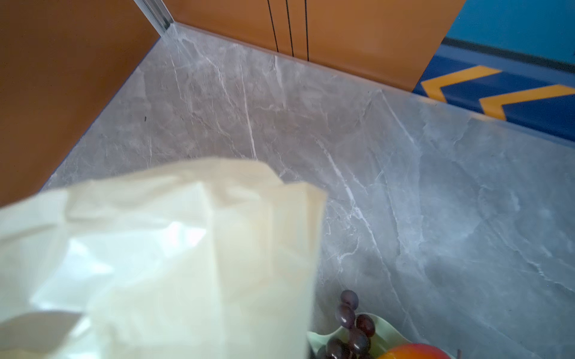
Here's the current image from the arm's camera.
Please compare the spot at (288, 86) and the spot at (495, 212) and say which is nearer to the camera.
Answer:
Looking at the spot at (288, 86) and the spot at (495, 212), what sits nearer the lens is the spot at (495, 212).
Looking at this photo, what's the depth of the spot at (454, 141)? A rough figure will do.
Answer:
In this image, the depth of the spot at (454, 141) is roughly 0.30 m.
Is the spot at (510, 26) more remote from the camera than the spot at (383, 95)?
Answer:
Nope.
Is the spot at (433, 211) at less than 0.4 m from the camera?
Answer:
Yep.
